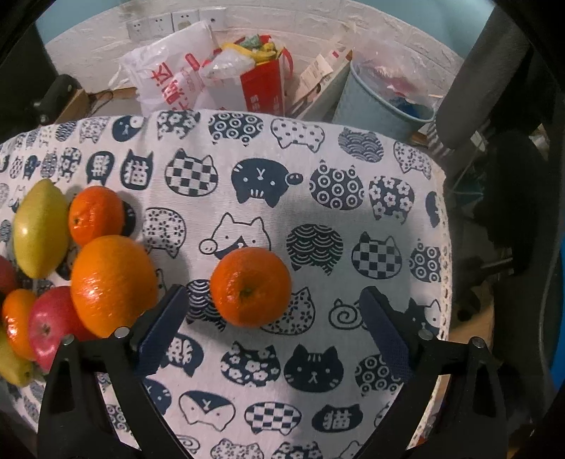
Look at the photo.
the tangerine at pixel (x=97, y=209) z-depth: 109 mm
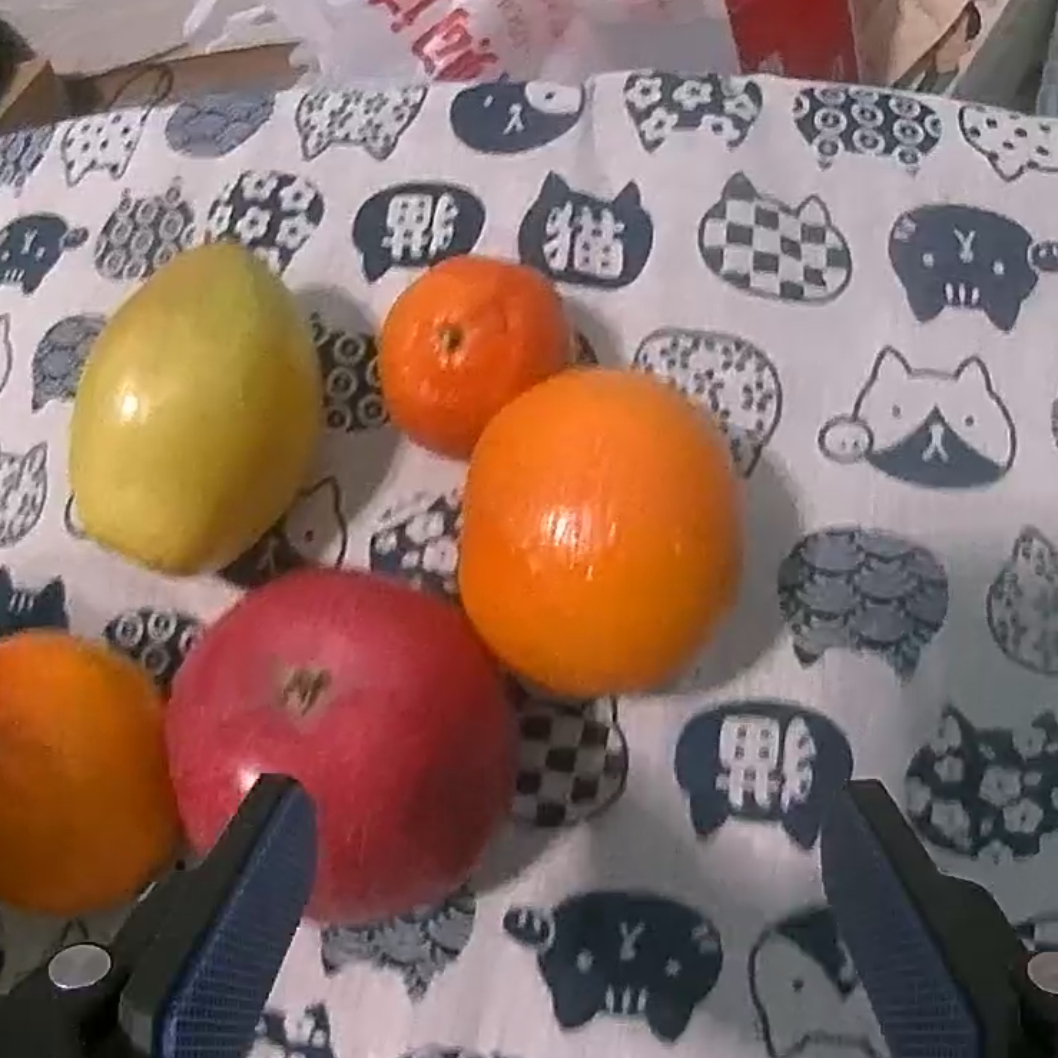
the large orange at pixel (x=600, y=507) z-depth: 152 mm
